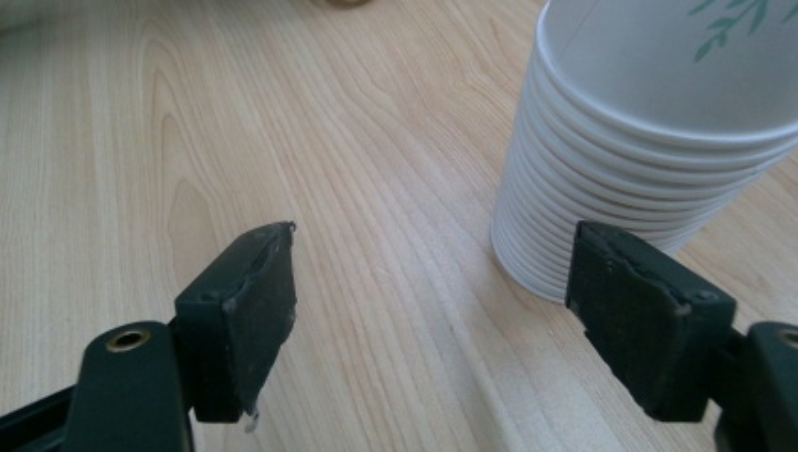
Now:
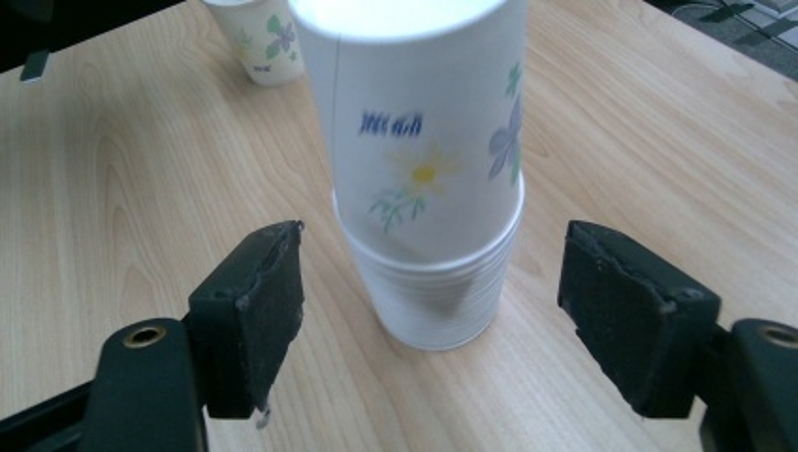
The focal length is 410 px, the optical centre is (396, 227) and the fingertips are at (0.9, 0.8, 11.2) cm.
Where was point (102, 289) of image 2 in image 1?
[147, 202]
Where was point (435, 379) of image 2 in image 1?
[577, 340]
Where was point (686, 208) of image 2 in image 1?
out of view
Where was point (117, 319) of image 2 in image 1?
[165, 237]
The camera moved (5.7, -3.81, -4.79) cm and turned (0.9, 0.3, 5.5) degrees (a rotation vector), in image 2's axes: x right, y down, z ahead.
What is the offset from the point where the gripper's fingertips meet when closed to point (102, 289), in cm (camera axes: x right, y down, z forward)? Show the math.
Same point in image 1: (147, 202)
Lens distortion: small
Corrected for the turn = (147, 202) rotated by (-0.9, -0.3, -5.5) degrees = (143, 233)
Disparity in y = 233 − 289 = -56 px
Pixels from centre = 233 − 227 = 6 px
Depth = (focal length × move down − pixels from centre × move ahead) / disparity = (410 × (-3.81) − 6 × (-4.79)) / (-56) = (-1562.1 − (-28.74)) / (-56) = -1533.36 / (-56) = 27.4 cm
Right of the camera ≈ -19.9 cm
Down from the camera ≈ 4.2 cm
Offset = (right, down, depth) − fingertips = (-19.9, 4.2, 27.4) − (0.9, 0.8, 11.2) = (-20.8, 3.4, 16.2) cm
Would closing now pinch that exact spot? no
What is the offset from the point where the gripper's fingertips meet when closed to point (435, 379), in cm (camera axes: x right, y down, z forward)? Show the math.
Same point in image 1: (577, 340)
Lens distortion: small
Corrected for the turn = (577, 340) rotated by (-0.9, -0.3, -5.5) degrees = (585, 329)
Disparity in x = 585 − 435 = 150 px
Pixels from centre = 585 − 396 = 189 px
Depth = (focal length × move right − pixels from centre × move ahead) / disparity = (410 × 5.7 − 189 × (-4.79)) / 150 = (2337 − (-905.31)) / 150 = 3242.31 / 150 = 21.6 cm
Right of the camera = (x − centre x) × depth / focal length = (435 − 396) × 21.6 / 410 = 2.1 cm
Down from the camera = (y − centre y) × depth / focal length = (379 − 227) × 21.6 / 410 = 8.0 cm
Offset = (right, down, depth) − fingertips = (2.1, 8.0, 21.6) − (0.9, 0.8, 11.2) = (1.2, 7.2, 10.4) cm
Would closing now pinch that exact spot? no
